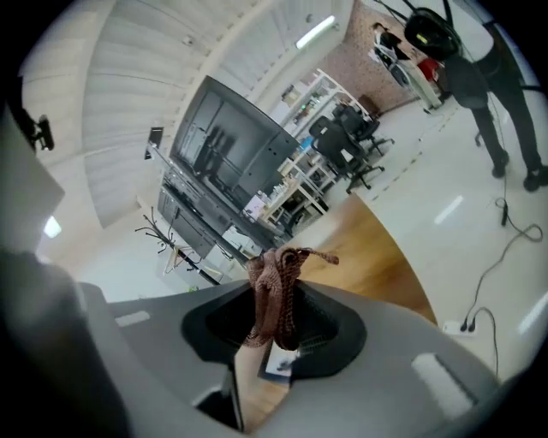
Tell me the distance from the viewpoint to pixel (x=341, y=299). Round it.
Approximately 6 centimeters.
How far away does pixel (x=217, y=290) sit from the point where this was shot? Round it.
Depth: 7 centimeters.
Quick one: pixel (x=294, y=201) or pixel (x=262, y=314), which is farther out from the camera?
Pixel (x=294, y=201) lies farther out.
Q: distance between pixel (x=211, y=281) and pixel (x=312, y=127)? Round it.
212 centimeters
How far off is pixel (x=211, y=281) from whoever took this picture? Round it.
Looks like 110 centimeters.
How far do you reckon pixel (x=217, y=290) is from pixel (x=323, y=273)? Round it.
It comes to 26 centimeters.
